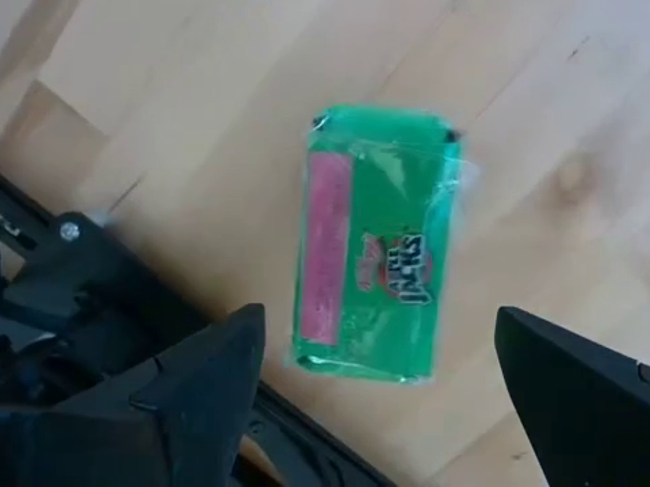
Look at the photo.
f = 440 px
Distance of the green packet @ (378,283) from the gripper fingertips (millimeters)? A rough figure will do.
13 mm

